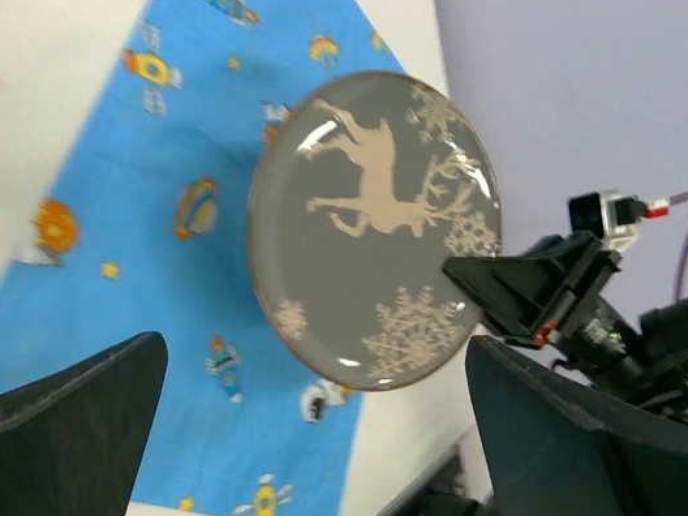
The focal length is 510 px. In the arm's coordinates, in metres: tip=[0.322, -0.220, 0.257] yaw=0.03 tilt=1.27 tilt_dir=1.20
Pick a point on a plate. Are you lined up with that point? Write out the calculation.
Plate: at (373, 186)
Going straight down, the gripper lands at: (11, 361)
Offset right in the picture: about 0.152 m
Offset up in the picture: about 0.119 m
Picture right, in the arm's axes = (cos(yaw), sin(yaw)) = (cos(0.03), sin(0.03)) = (1.000, 0.030)
Picture up, in the arm's axes = (-sin(yaw), cos(yaw)) = (-0.030, 1.000)
Move = offset right * picture right + offset up * picture up = 0.152 * (1.000, 0.030) + 0.119 * (-0.030, 1.000) = (0.148, 0.124) m
New position = tip + move = (0.322, -0.220) + (0.148, 0.124) = (0.470, -0.096) m
Distance to move = sqrt(0.148^2 + 0.124^2) = 0.193 m
Lined up (within 0.02 m)? 0.193 >= 0.02, so no
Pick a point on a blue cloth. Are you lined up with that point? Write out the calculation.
Blue cloth: at (124, 257)
Going straight down, the gripper lands at: (11, 361)
Offset right in the picture: about 0.061 m
Offset up in the picture: about 0.074 m
Picture right, in the arm's axes = (cos(yaw), sin(yaw)) = (cos(0.03), sin(0.03)) = (1.000, 0.030)
Picture up, in the arm's axes = (-sin(yaw), cos(yaw)) = (-0.030, 1.000)
Move = offset right * picture right + offset up * picture up = 0.061 * (1.000, 0.030) + 0.074 * (-0.030, 1.000) = (0.059, 0.076) m
New position = tip + move = (0.322, -0.220) + (0.059, 0.076) = (0.381, -0.144) m
Distance to move = sqrt(0.059^2 + 0.076^2) = 0.096 m
Lined up (within 0.02 m)? 0.096 >= 0.02, so no
